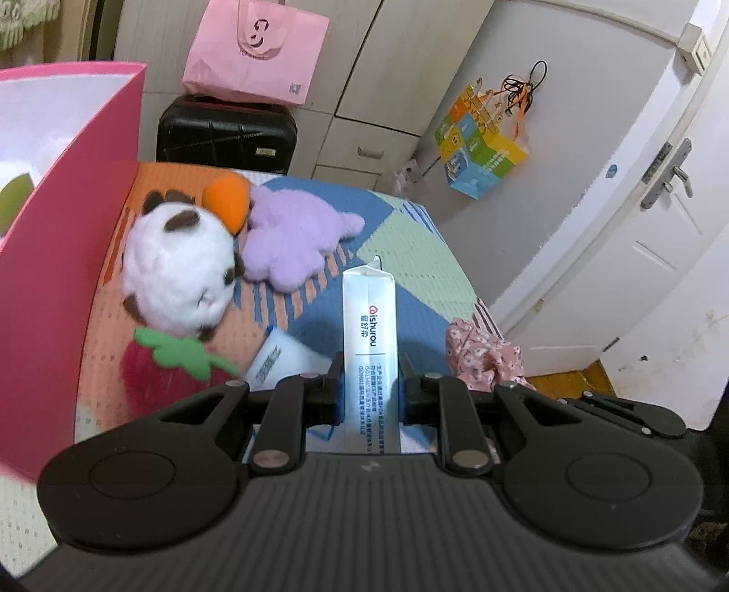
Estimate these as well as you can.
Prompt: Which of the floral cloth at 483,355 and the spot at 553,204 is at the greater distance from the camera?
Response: The spot at 553,204

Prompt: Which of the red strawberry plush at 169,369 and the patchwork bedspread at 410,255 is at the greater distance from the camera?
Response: The patchwork bedspread

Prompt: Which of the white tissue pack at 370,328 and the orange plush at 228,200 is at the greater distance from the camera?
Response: The orange plush

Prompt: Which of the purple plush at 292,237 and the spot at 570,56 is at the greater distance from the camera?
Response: The spot at 570,56

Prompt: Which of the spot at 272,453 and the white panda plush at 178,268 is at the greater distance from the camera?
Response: The white panda plush at 178,268

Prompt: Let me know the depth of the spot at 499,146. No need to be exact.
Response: Approx. 72 centimetres

